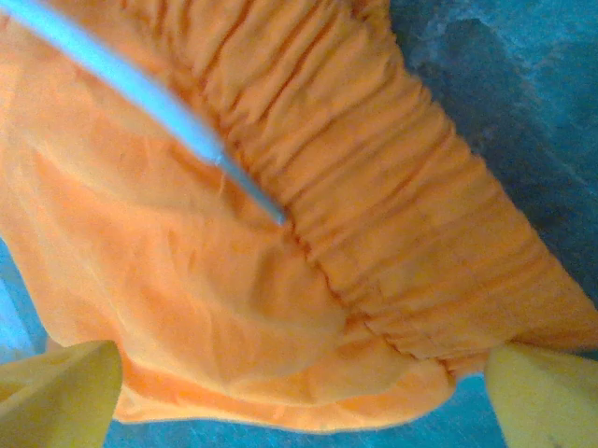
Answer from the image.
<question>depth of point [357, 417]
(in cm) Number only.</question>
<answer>11.8</answer>
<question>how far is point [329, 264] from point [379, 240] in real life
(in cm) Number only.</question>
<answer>1.7</answer>
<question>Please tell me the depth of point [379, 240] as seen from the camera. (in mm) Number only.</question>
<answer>98</answer>
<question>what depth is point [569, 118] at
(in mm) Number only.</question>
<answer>79</answer>
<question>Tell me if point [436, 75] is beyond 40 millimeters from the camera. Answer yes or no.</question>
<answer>yes</answer>
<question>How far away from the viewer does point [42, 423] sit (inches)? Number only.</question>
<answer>2.6</answer>
